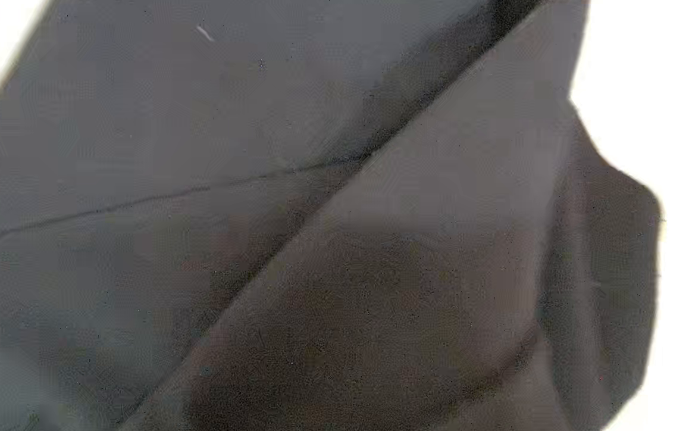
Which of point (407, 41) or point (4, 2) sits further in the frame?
point (4, 2)

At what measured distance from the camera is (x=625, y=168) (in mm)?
173

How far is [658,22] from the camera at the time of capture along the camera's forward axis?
7.52 inches

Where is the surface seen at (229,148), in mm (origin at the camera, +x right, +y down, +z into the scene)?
(-36, -20, 131)

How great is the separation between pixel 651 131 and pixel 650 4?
6.3 centimetres

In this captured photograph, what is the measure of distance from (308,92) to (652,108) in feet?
0.537

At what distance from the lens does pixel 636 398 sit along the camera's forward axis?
15.4 centimetres

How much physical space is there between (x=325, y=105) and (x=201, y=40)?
0.042 metres

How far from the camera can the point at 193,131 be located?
12.9 centimetres

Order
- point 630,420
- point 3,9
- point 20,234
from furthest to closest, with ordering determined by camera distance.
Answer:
point 3,9
point 630,420
point 20,234

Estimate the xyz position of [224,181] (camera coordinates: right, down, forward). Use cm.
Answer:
(-3.8, -1.0, 13.1)

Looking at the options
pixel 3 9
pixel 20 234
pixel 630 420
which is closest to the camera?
pixel 20 234

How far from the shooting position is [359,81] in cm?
13.2

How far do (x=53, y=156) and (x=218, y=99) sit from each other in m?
0.051

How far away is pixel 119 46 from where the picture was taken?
12.9cm

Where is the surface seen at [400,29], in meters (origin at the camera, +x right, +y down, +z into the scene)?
(0.018, -0.055, 0.130)

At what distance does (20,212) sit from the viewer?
0.407 ft

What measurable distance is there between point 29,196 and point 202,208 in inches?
1.93

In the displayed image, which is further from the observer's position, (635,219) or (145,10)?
(635,219)

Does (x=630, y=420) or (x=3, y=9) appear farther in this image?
(x=3, y=9)

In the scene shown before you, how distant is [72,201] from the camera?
12.6cm

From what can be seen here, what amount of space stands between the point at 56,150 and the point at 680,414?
247 mm

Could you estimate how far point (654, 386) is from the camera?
0.155 metres
